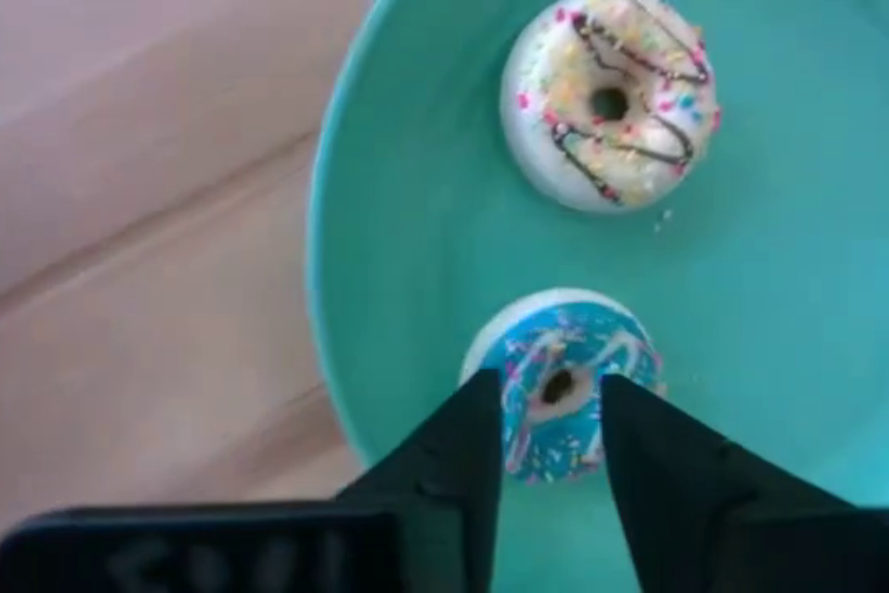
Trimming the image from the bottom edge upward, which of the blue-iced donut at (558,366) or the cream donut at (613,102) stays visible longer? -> the cream donut
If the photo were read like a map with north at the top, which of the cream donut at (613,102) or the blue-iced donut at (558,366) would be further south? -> the blue-iced donut
